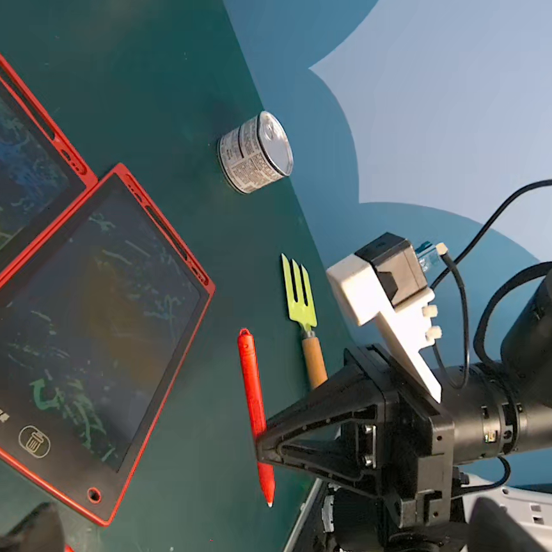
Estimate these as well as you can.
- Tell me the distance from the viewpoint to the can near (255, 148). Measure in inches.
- 18.6 inches
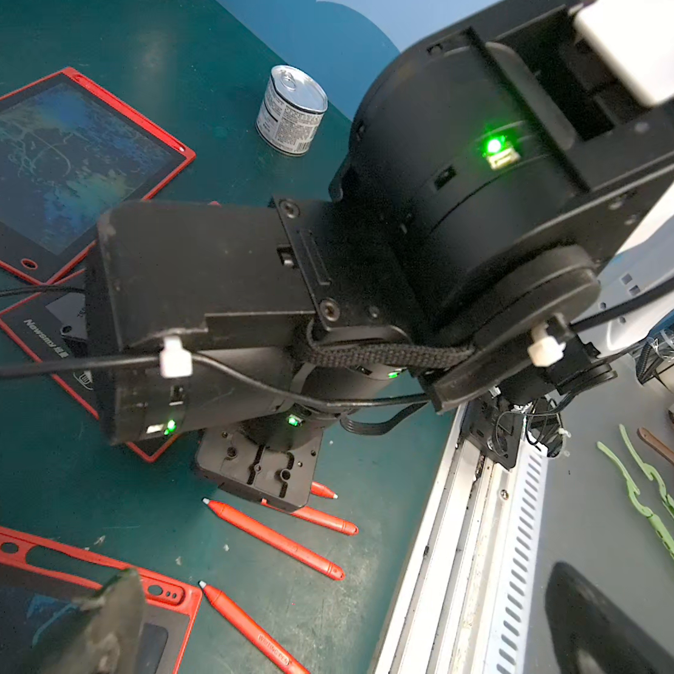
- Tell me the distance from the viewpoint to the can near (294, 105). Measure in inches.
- 18.4 inches
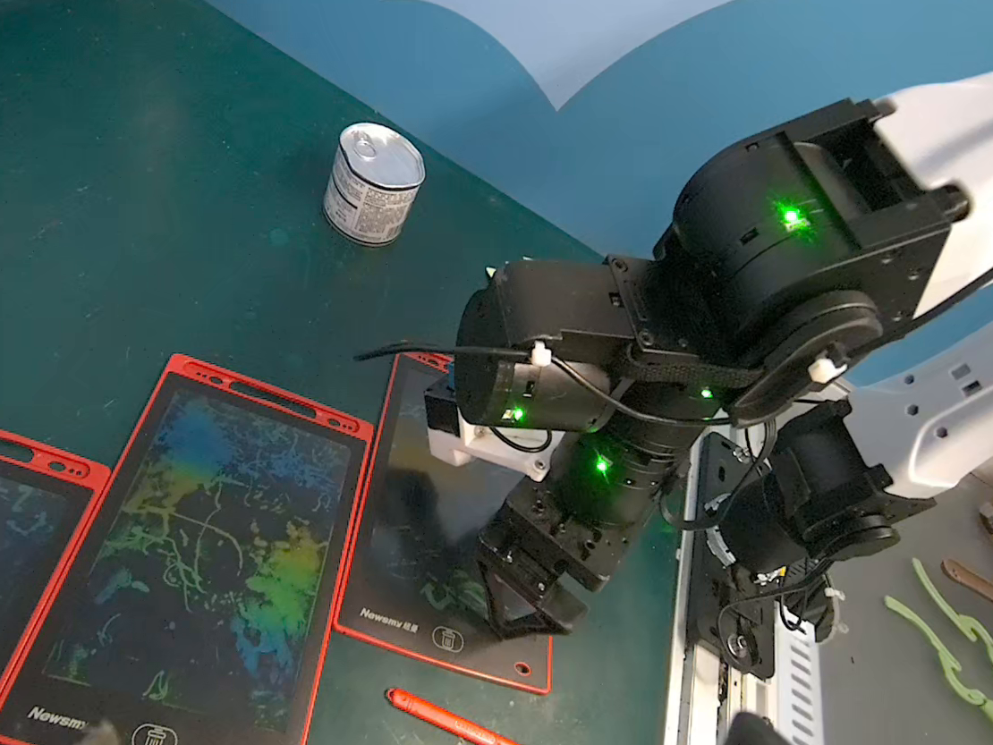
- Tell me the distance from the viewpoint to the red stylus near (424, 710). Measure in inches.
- 13.3 inches
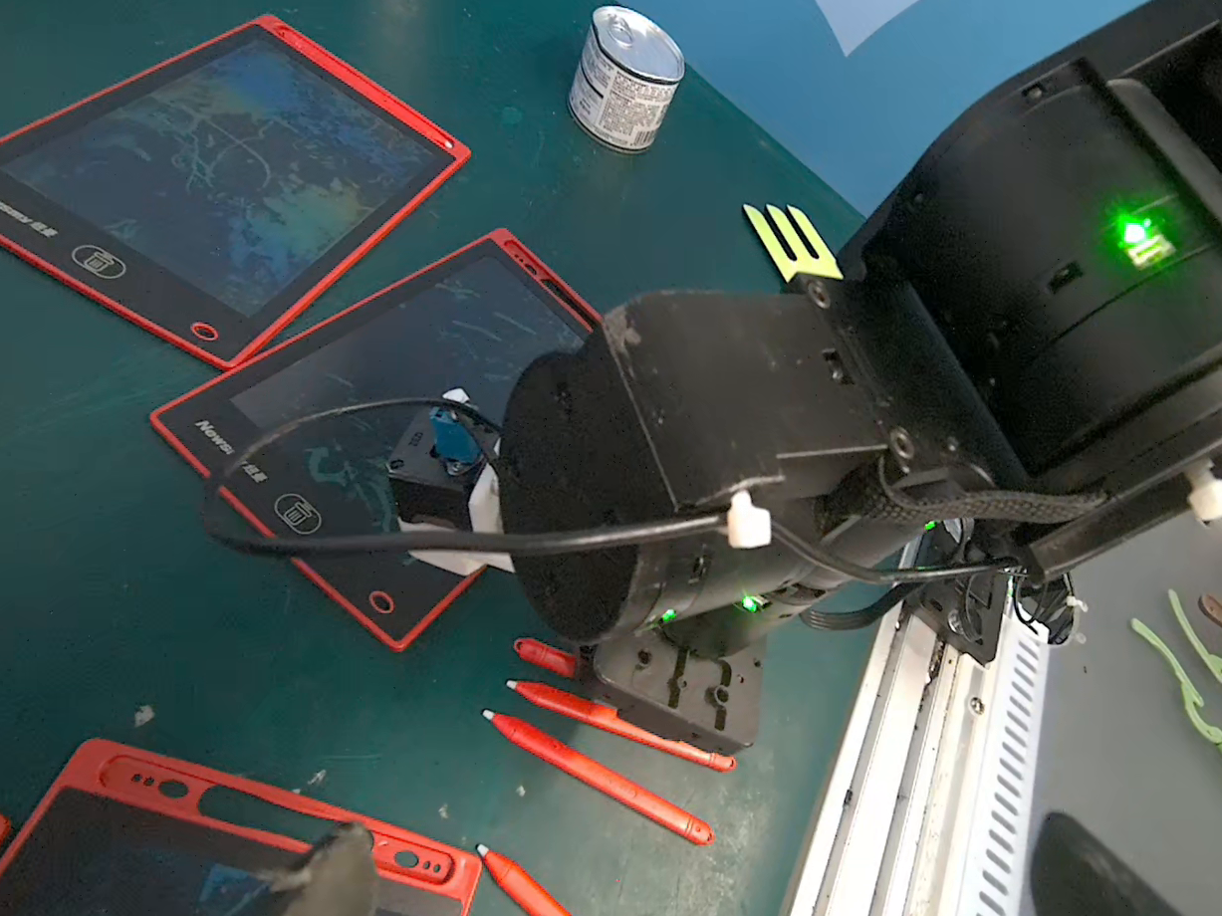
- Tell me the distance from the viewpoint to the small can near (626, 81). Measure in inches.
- 18.7 inches
